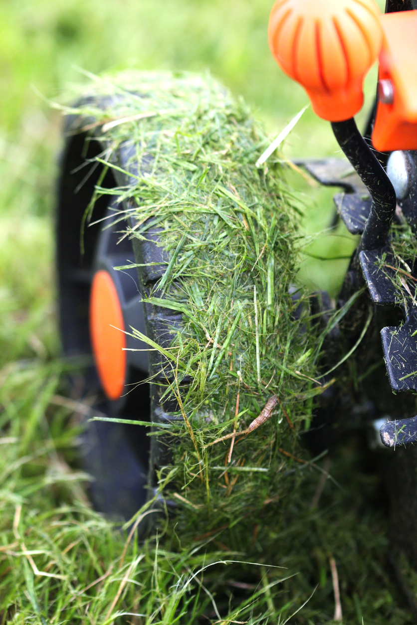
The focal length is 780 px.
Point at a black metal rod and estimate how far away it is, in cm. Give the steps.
Location: (370, 182)
Endpoints: (349, 119), (385, 243)
Size in pixels = sqrt((385 - 349)^2 + (243 - 119)^2) = 129 px
Actual size: about 5.0 cm
Distance = focal length * actual size / size in pixels = 780 * 5.0 / 129 = 30.2 cm
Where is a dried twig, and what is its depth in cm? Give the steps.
Location: (254, 422)
Endpoints: (207, 446), (278, 400)
Size in pixels = sqrt((278 - 207)^2 + (446 - 400)^2) = 85 px
Actual size: about 3.5 cm
Distance = focal length * actual size / size in pixels = 780 * 3.5 / 85 = 32.1 cm
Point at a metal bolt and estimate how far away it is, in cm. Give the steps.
Location: (399, 173)
Endpoints: (396, 151), (402, 199)
Size in pixels = sqrt((402 - 396)^2 + (199 - 151)^2) = 48 px
Actual size: about 2.1 cm
Distance = focal length * actual size / size in pixels = 780 * 2.1 / 48 = 34.1 cm
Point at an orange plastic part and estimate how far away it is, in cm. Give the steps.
Location: (107, 335)
Endpoints: (101, 271), (115, 398)
Size in pixels = sqrt((115 - 101)^2 + (398 - 271)^2) = 128 px
Actual size: about 7.1 cm
Distance = focal length * actual size / size in pixels = 780 * 7.1 / 128 = 43.3 cm
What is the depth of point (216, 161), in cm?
34.9
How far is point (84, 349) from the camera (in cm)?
57.4
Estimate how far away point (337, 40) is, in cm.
26.4
